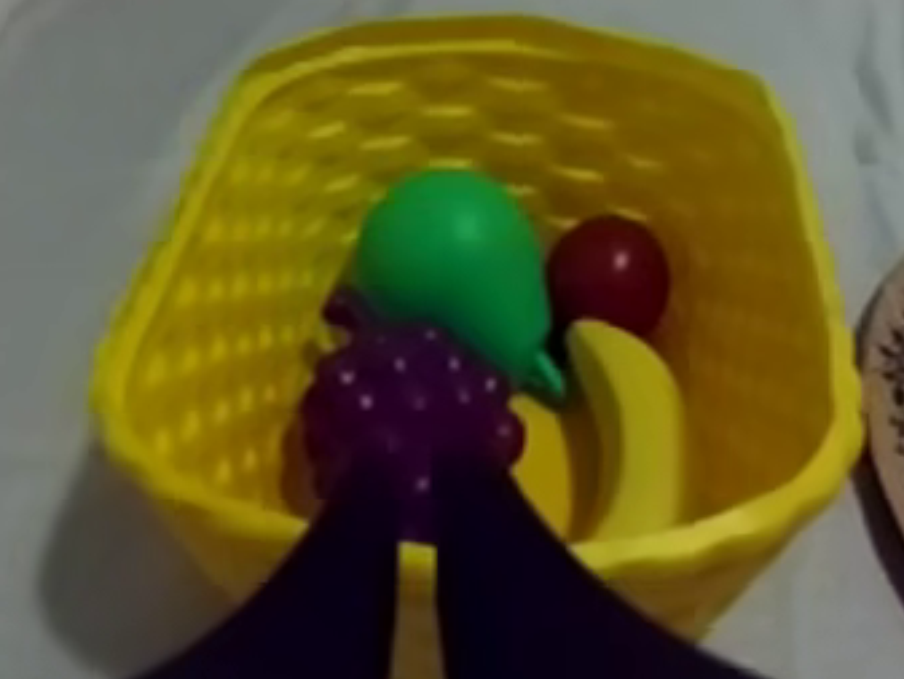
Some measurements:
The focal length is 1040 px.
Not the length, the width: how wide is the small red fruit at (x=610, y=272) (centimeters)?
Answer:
5 centimeters
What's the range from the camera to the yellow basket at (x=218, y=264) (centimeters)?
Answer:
34 centimeters
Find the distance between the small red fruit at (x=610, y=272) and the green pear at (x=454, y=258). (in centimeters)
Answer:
6 centimeters
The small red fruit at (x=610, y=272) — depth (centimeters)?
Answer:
38 centimeters
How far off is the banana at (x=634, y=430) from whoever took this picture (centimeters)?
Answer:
33 centimeters
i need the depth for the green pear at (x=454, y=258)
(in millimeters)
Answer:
365 millimeters
